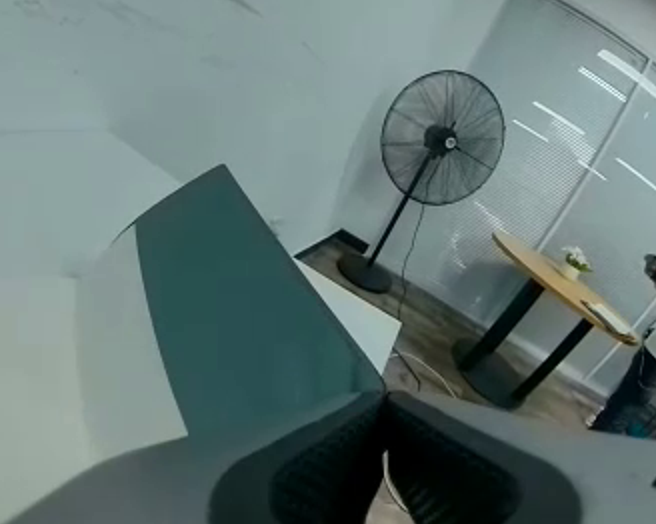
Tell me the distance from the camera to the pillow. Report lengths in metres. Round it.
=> No pillow in view, so I can't say.
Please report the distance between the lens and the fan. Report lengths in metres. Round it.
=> 1.6 meters
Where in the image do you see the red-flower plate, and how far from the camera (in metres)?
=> This photo doesn't show any red-flower plate.
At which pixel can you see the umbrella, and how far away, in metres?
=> I can't see the umbrella here.
